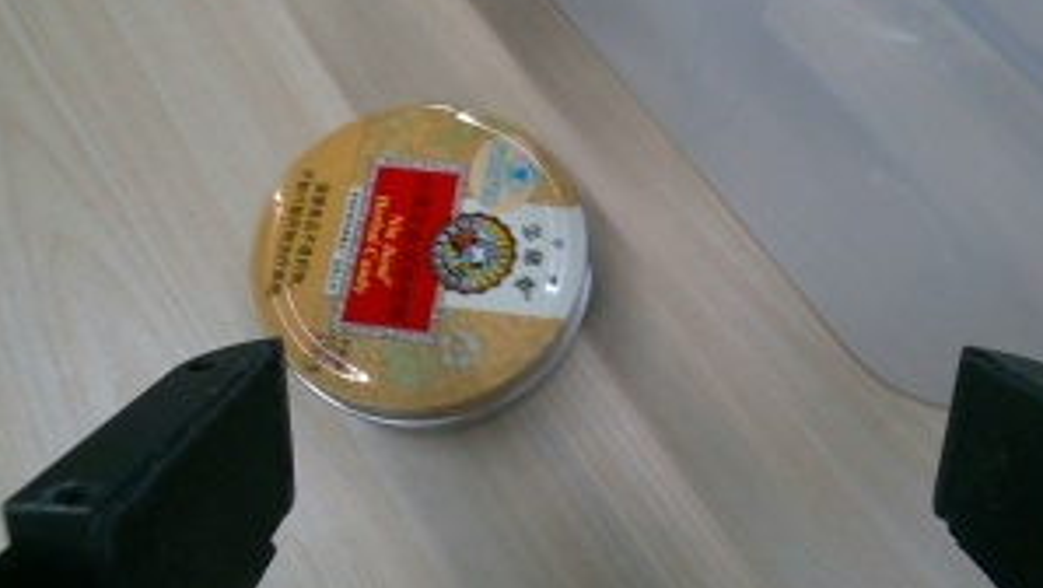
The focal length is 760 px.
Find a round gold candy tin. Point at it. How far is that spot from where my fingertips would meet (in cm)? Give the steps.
Where the fingertips would meet: pixel (597, 376), depth ≈ 11.2 cm
Round gold candy tin: pixel (421, 267), depth ≈ 15.4 cm
Forward = object depth - fingertip depth = 15.4 - 11.2 = 4.2 cm
Right of the fingertips ≈ -3.2 cm
Down from the fingertips ≈ -1.9 cm
Distance = √(forward² + right² + down²) = √(4.2² + (-3.2)² + (-1.9)²) = 5.6 cm
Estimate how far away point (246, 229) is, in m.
0.185
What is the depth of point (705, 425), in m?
0.164
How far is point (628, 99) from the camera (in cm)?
19.3
